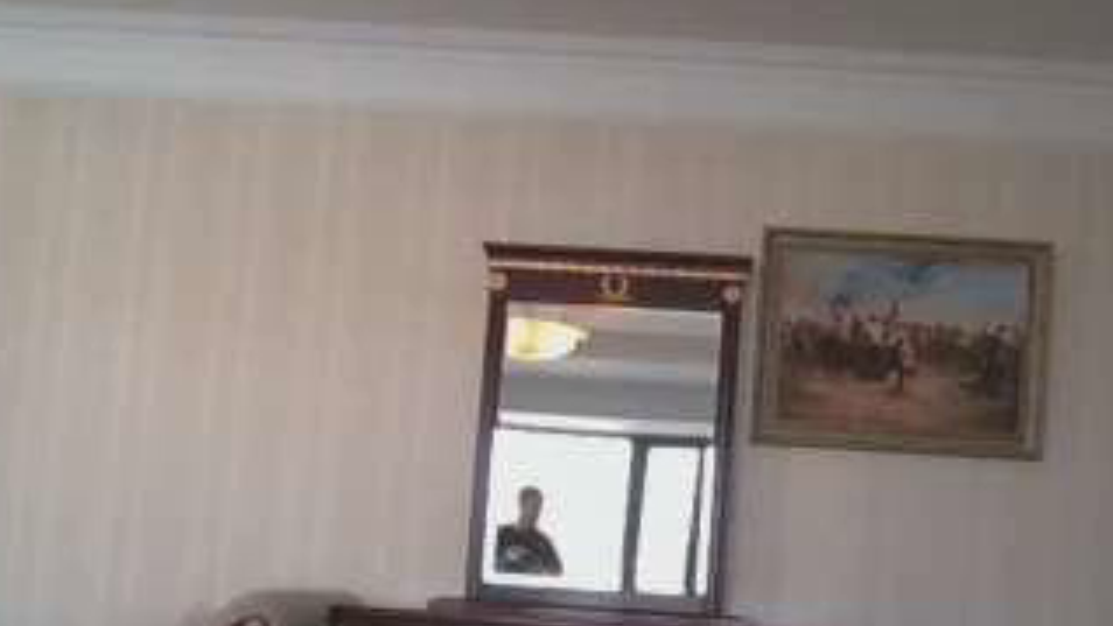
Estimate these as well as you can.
Would the framed painting make it through a 1 meter-wide passage? (Y/N)
Answer: Y
